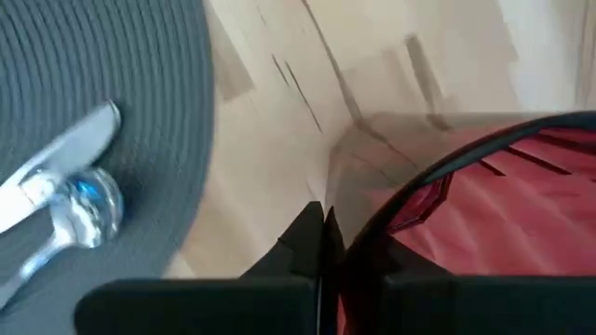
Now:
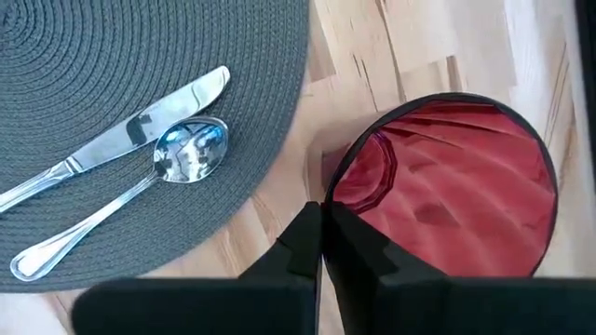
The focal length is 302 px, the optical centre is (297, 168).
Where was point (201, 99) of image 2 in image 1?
[91, 144]
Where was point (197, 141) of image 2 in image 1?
[81, 201]
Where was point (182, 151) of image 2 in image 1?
[73, 213]
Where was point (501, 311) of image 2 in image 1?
on the gripper
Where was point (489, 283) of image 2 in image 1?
on the gripper
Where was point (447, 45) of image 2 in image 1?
[403, 22]
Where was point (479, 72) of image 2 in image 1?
[456, 51]
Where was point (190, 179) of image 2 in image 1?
[89, 245]
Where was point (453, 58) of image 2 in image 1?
[414, 39]
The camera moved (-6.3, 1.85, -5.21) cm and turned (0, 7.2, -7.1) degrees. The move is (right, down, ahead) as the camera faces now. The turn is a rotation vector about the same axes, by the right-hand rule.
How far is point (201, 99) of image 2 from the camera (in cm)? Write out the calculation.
Match in image 1: (91, 144)
Lens distortion: small
Corrected for the turn = (91, 144) rotated by (0, -7.2, 7.1) degrees = (35, 111)
Disparity in x = 35 - 201 = -166 px
Pixels from centre = 35 - 297 = -262 px
Depth = (focal length · move right - pixels from centre · move ahead) / disparity = (302 · (-6.3) - (-262) · (-5.21)) / (-166) = (-1902.6 - 1365.02) / (-166) = -3267.62 / (-166) = 19.7 cm
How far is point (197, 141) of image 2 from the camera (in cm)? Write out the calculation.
Match in image 1: (81, 201)
Lens distortion: small
Corrected for the turn = (81, 201) rotated by (0, -7.2, 7.1) degrees = (15, 172)
Disparity in x = 15 - 197 = -182 px
Pixels from centre = 15 - 297 = -282 px
Depth = (focal length · move right - pixels from centre · move ahead) / disparity = (302 · (-6.3) - (-282) · (-5.21)) / (-182) = (-1902.6 - 1469.22) / (-182) = -3371.82 / (-182) = 18.5 cm
